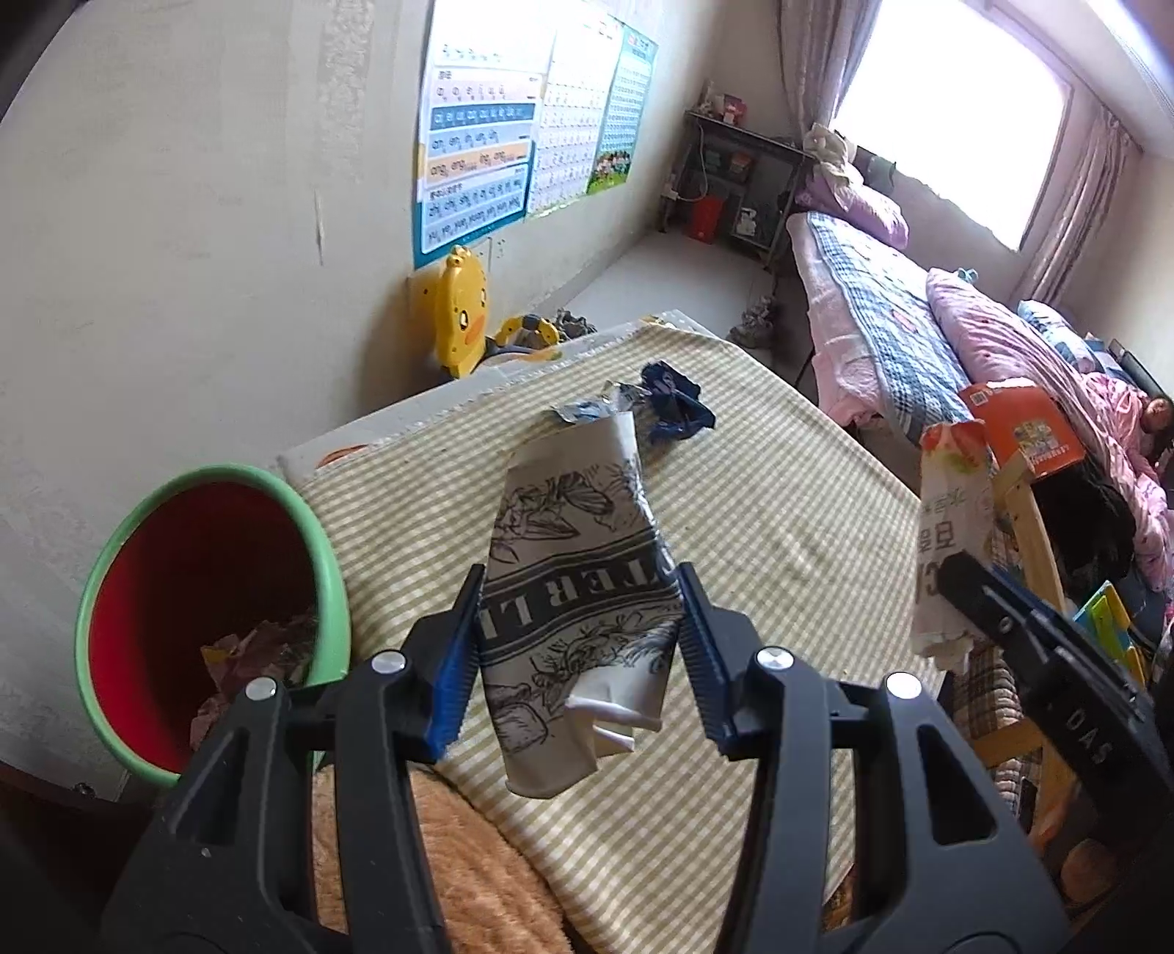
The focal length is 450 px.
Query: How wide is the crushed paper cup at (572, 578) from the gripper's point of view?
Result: The true width of the crushed paper cup at (572, 578) is 4.6 cm.
